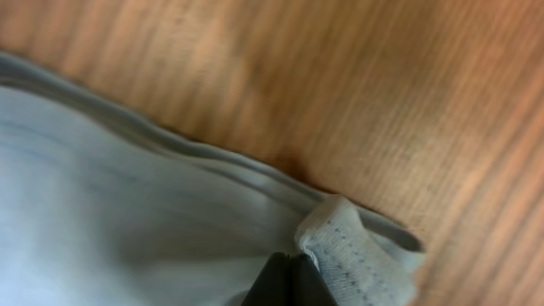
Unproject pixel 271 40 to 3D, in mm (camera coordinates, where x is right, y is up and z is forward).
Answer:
(0, 35, 106)

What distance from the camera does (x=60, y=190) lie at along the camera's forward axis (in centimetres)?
11.4

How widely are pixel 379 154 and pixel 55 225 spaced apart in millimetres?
111

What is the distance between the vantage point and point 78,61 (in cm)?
10.5

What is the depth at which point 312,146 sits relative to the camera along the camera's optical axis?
114 mm

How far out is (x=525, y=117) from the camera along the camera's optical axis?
114mm

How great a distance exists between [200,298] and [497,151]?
11.7 centimetres

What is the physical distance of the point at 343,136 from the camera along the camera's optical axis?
0.372 ft

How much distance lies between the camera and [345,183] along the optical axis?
0.12 metres

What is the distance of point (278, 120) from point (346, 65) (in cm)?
2.8

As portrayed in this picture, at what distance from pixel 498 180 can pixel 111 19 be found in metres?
0.14

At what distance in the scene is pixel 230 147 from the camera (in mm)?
113

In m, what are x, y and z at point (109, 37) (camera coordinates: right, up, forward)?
(-0.049, 0.035, 0.104)

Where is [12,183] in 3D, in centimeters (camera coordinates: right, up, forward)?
(-8.3, -1.0, 11.3)

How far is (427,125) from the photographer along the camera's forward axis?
113mm

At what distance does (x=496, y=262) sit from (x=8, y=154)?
6.86 inches

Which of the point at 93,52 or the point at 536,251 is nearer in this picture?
the point at 93,52

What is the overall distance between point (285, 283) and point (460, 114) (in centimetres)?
8.3

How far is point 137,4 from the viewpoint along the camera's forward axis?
0.10 m

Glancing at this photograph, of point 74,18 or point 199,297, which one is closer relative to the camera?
point 74,18
